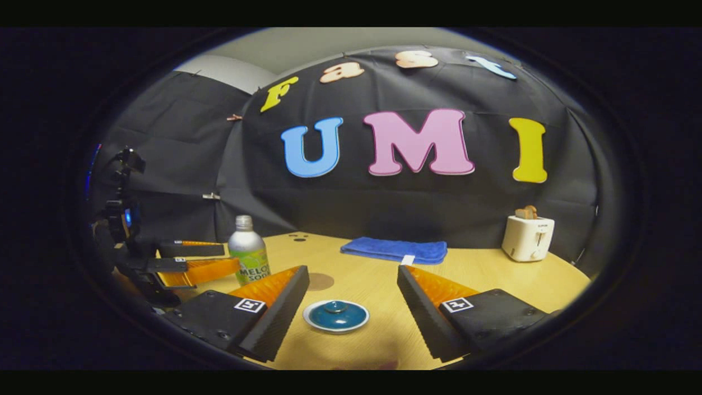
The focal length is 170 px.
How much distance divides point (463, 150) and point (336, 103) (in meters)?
0.492

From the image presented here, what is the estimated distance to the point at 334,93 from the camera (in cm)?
55.3

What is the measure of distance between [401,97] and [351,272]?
629mm

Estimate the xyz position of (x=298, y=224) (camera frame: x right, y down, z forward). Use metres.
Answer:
(-0.249, 0.142, 0.774)

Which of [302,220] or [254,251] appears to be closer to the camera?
[254,251]

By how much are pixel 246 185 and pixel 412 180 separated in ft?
2.541

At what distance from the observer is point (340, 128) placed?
579 mm

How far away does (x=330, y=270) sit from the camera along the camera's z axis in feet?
1.269

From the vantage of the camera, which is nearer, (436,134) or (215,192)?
(436,134)

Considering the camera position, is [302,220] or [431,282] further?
[302,220]

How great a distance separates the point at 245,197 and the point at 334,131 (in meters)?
0.592

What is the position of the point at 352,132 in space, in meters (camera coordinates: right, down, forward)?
(0.003, -0.266, 0.566)

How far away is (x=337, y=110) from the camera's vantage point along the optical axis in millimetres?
565

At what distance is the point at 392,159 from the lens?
0.528m

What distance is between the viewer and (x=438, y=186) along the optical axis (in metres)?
0.474

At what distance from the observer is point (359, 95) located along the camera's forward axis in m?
0.513

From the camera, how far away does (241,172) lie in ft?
2.357
